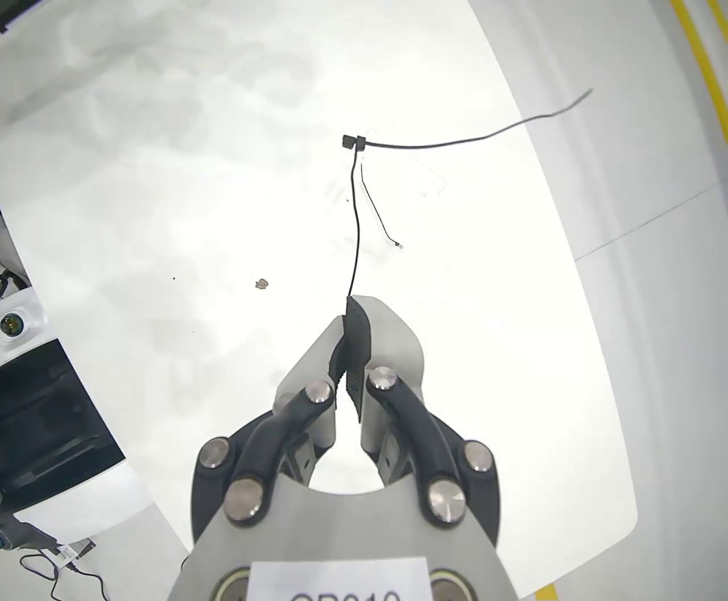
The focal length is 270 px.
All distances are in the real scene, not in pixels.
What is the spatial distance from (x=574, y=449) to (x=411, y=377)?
408 mm

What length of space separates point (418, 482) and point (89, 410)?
2.318ft

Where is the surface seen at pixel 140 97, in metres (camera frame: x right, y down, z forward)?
(-0.226, -0.221, 0.279)

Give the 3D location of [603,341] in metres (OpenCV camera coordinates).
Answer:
(0.972, 0.152, 1.006)

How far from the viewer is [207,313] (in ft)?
1.00

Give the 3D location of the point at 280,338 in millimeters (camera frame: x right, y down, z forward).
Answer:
(-80, 42, 311)

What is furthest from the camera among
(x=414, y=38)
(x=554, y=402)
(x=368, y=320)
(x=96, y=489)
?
(x=96, y=489)

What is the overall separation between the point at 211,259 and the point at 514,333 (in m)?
0.36

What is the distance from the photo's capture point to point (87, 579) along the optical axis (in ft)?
3.24

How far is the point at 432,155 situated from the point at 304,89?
15.8cm

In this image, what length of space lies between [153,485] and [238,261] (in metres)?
0.27

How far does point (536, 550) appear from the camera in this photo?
1.152 feet

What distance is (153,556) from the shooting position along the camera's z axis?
1010mm

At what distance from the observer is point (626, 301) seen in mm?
998

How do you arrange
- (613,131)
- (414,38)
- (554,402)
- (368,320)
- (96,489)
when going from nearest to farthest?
1. (368,320)
2. (414,38)
3. (554,402)
4. (96,489)
5. (613,131)

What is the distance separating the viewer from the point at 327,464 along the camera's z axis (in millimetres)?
323

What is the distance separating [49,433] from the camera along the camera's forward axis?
0.51 m

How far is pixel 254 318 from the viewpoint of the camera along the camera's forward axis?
1.010 ft

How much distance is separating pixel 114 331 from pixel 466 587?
374 millimetres

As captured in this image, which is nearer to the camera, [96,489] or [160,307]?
[160,307]

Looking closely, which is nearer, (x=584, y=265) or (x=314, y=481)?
(x=314, y=481)

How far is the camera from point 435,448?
2.56 inches
